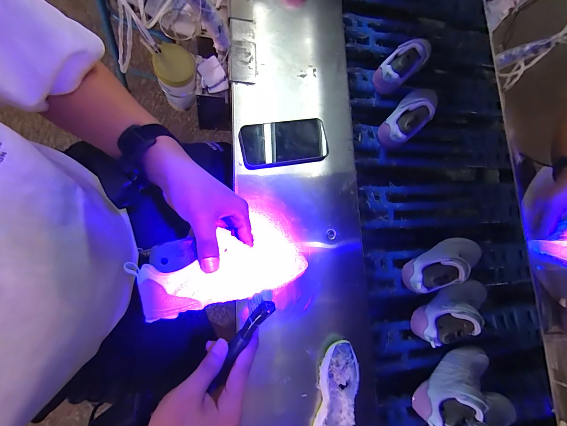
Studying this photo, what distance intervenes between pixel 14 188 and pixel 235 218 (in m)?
0.208

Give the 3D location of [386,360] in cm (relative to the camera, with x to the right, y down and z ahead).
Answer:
(20.5, 29.4, 52.6)

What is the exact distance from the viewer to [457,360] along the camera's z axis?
0.533 metres

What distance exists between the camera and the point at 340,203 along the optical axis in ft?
1.694

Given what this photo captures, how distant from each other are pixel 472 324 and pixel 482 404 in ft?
0.451

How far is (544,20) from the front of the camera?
3.064 ft

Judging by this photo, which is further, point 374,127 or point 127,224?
point 374,127

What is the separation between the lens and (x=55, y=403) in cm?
43.7

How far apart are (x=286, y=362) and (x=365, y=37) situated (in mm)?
739

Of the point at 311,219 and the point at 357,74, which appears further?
the point at 357,74

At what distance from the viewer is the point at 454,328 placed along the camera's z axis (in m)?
0.497

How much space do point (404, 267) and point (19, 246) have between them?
60.8cm

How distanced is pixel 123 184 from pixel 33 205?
8.2cm

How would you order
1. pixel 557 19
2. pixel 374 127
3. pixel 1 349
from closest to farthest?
pixel 1 349, pixel 374 127, pixel 557 19

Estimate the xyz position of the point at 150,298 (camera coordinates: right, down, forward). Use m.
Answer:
(-0.131, 0.084, 0.260)

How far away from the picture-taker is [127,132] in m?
0.294

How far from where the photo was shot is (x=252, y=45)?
1.716ft

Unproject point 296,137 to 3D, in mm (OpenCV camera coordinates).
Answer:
(25, -142, 498)

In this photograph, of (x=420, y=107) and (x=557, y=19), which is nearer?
(x=420, y=107)

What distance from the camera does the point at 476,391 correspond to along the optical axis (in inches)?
19.00

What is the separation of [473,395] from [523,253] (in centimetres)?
36.7

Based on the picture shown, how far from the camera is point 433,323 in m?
0.511

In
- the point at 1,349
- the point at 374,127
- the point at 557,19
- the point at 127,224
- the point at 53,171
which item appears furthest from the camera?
the point at 557,19
